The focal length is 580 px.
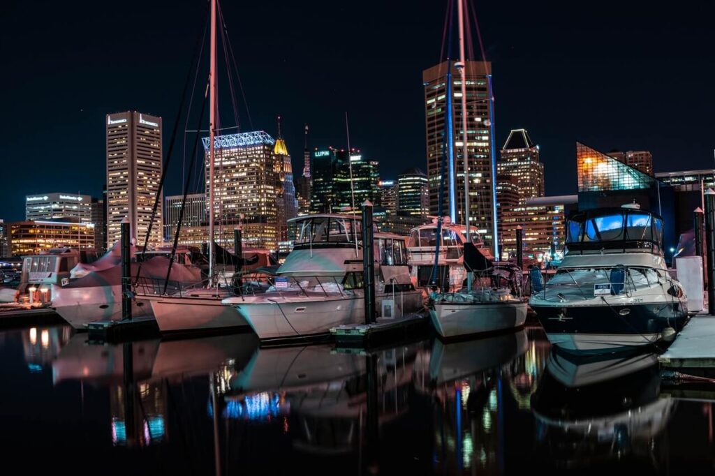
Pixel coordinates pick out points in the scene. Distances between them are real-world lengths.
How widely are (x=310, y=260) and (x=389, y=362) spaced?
7.41 meters

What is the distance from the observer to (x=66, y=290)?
84.5 feet

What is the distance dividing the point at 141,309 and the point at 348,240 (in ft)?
33.6

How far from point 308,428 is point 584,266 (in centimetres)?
1053

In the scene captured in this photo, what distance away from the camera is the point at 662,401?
11.8 metres

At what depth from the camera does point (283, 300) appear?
66.3 ft

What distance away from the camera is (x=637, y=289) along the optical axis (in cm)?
1594

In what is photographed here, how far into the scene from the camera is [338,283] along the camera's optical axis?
2231cm

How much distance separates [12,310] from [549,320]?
29076mm

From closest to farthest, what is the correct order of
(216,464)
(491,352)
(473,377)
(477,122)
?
(216,464)
(473,377)
(491,352)
(477,122)

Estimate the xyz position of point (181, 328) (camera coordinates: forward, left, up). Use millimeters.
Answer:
(24172, 7270, -3743)

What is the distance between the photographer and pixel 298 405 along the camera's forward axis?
1251 centimetres

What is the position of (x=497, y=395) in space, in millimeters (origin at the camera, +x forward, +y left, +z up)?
(13156, -3154, -3548)

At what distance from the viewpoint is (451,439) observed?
995 cm

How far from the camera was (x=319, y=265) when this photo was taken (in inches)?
925

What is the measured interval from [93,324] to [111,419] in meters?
14.3

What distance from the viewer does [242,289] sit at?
24.0 metres

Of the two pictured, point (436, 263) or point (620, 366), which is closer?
point (620, 366)

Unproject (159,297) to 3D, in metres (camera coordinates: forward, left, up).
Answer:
(23.28, 7.89, -2.38)

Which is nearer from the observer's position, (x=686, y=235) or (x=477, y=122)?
(x=686, y=235)

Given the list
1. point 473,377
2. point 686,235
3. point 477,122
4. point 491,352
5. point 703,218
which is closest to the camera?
point 473,377

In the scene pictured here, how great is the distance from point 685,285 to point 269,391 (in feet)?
49.9

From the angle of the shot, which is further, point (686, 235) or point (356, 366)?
point (686, 235)
